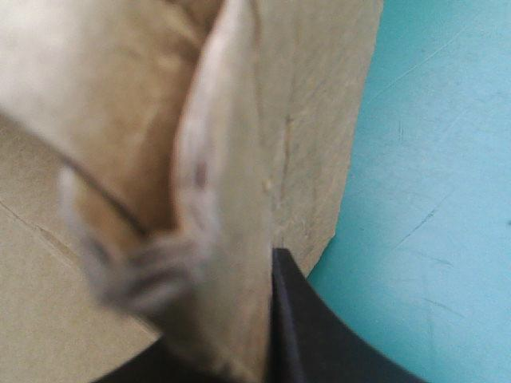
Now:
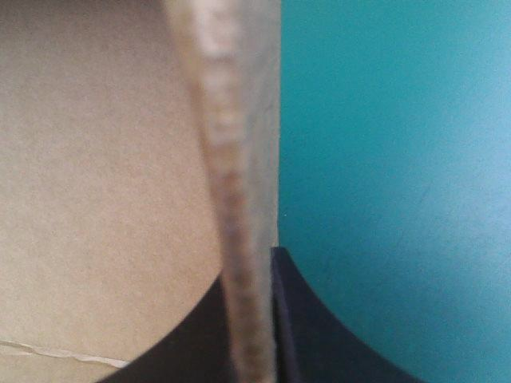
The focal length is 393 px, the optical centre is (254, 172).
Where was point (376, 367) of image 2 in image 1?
on the gripper
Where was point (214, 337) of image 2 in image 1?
on the gripper
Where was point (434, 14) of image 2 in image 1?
out of view
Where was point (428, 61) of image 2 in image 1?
out of view
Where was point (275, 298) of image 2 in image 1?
on the gripper
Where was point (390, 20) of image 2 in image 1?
out of view
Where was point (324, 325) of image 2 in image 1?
on the gripper
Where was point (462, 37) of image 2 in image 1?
out of view
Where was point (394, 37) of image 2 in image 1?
out of view
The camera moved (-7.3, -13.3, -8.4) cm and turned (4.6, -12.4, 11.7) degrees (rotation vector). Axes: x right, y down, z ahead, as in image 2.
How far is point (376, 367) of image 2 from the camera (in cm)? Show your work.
Same point in image 1: it moves with the camera, so can't triangulate
Depth ≈ 6.4 cm
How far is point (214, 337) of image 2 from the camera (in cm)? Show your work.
Same point in image 1: it moves with the camera, so can't triangulate
Depth ≈ 7.3 cm
